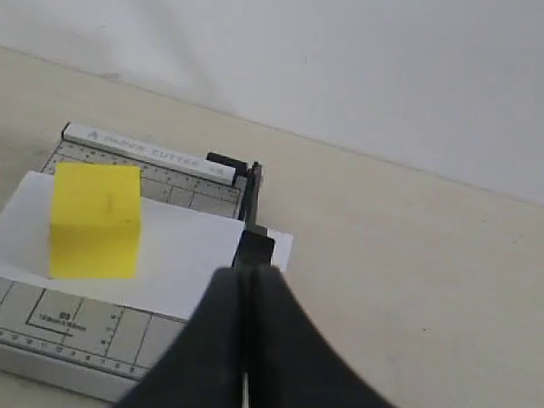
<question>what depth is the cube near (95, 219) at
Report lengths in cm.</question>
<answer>39.7 centimeters</answer>
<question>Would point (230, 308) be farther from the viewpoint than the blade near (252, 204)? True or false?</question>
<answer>false</answer>
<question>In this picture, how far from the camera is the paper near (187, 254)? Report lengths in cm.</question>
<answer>47.0 centimeters</answer>
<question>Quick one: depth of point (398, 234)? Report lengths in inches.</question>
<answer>23.4 inches</answer>
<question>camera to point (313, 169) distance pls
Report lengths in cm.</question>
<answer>63.7 centimeters</answer>
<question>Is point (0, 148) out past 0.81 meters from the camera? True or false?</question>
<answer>false</answer>
